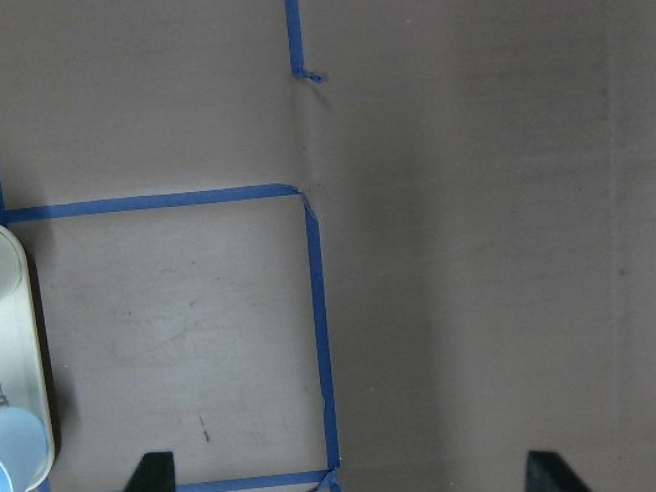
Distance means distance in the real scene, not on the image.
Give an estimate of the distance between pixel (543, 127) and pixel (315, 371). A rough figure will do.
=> I get 26 cm.
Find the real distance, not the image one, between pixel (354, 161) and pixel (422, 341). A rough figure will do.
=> Straight line: 15 cm.
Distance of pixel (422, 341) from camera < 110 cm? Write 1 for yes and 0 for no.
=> 1
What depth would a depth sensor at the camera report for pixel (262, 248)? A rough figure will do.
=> I'd say 45 cm.
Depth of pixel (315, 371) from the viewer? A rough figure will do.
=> Around 47 cm.
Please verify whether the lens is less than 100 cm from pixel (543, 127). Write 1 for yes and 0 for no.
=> 1
